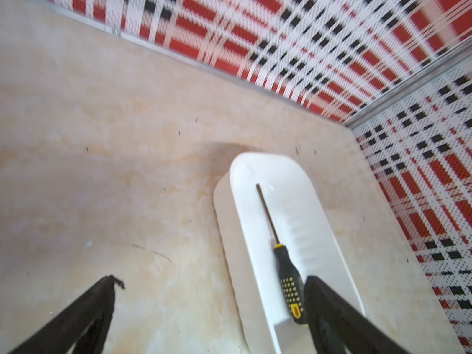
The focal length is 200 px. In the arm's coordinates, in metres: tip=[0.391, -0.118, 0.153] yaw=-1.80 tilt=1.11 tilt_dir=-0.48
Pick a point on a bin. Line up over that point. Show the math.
Bin: pixel (232, 196)
Going straight down, the gripper lands at: (143, 304)
Error right in the image ≈ 0.073 m
Error up in the image ≈ 0.099 m
Image right, in the arm's axes = (cos(yaw), sin(yaw)) = (cos(-1.80), sin(-1.80)) = (-0.227, -0.974)
Image up, in the arm's axes = (-sin(yaw), cos(yaw)) = (0.974, -0.227)
Move = error right × image right + error up × image up = 0.073 × (-0.227, -0.974) + 0.099 × (0.974, -0.227) = (0.080, -0.094) m
Target = tip + move = (0.391, -0.118) + (0.080, -0.094) = (0.471, -0.212) m
Length of the move = √(0.080² + (-0.094)²) = 0.123 m
Lined up to begin with (within 0.02 m)? 0.123 ≥ 0.02, so no
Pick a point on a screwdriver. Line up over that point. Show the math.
Screwdriver: pixel (288, 282)
Going straight down, the gripper lands at: (143, 304)
Error right in the image ≈ 0.186 m
Error up in the image ≈ 0.025 m
Image right, in the arm's axes = (cos(yaw), sin(yaw)) = (cos(-1.80), sin(-1.80)) = (-0.227, -0.974)
Image up, in the arm's axes = (-sin(yaw), cos(yaw)) = (0.974, -0.227)
Move = error right × image right + error up × image up = 0.186 × (-0.227, -0.974) + 0.025 × (0.974, -0.227) = (-0.018, -0.187) m
Target = tip + move = (0.391, -0.118) + (-0.018, -0.187) = (0.373, -0.305) m
Length of the move = √((-0.018)² + (-0.187)²) = 0.188 m
Lined up to begin with (within 0.02 m)? 0.188 ≥ 0.02, so no
